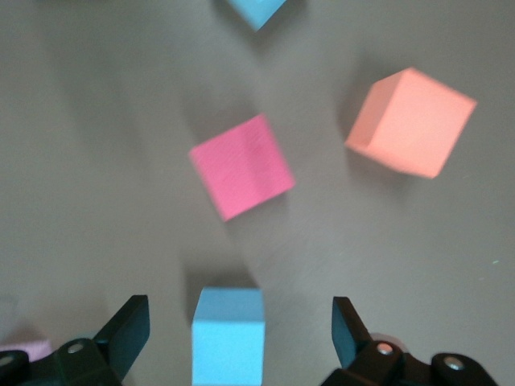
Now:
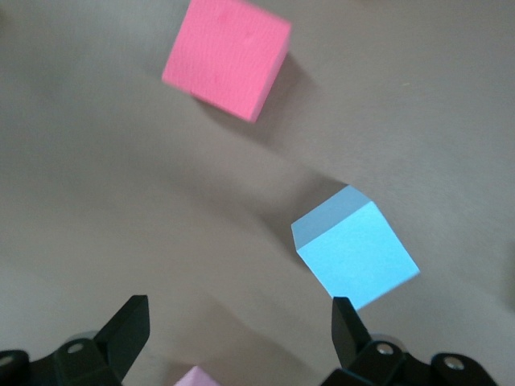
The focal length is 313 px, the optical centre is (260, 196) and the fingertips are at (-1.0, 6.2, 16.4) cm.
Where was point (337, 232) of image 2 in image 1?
[226, 328]
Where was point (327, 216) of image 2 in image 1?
[229, 307]
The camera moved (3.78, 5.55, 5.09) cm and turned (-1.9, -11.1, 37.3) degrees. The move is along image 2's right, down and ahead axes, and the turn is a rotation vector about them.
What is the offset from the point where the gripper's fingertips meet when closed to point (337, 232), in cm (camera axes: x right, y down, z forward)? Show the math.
Same point in image 1: (226, 328)
Lens distortion: small
Corrected for the turn = (226, 328) rotated by (1.9, 11.1, -37.3) degrees = (367, 294)
Disparity in y = 294 - 232 = 62 px
Pixels from centre = 294 - 196 = 98 px
Depth = (focal length * move down - pixels from centre * move ahead) / disparity = (313 * 5.55 - 98 * 5.09) / 62 = (1737.15 - 498.82) / 62 = 1238.33 / 62 = 20.0 cm
Right of the camera = (x - centre x) * depth / focal length = (337 - 260) * 20.0 / 313 = 4.9 cm
Down from the camera = (y - centre y) * depth / focal length = (232 - 196) * 20.0 / 313 = 2.3 cm
From the fingertips = (right, down, depth) - fingertips = (4.9, 2.3, 20.0) - (-1.0, 6.2, 16.4) = (5.9, -3.9, 3.6) cm
Between the fingers? no
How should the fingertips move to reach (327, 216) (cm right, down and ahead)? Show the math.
Same point in image 1: (229, 307)
Lens distortion: small
Corrected for the turn = (229, 307) rotated by (1.9, 11.1, -37.3) degrees = (357, 275)
Disparity in y = 275 - 216 = 59 px
Pixels from centre = 275 - 196 = 79 px
Depth = (focal length * move down - pixels from centre * move ahead) / disparity = (313 * 5.55 - 79 * 5.09) / 59 = (1737.15 - 402.11) / 59 = 1335.04 / 59 = 22.6 cm
Right of the camera = (x - centre x) * depth / focal length = (327 - 260) * 22.6 / 313 = 4.8 cm
Down from the camera = (y - centre y) * depth / focal length = (216 - 196) * 22.6 / 313 = 1.4 cm
From the fingertips = (right, down, depth) - fingertips = (4.8, 1.4, 22.6) - (-1.0, 6.2, 16.4) = (5.8, -4.8, 6.2) cm
Between the fingers? no
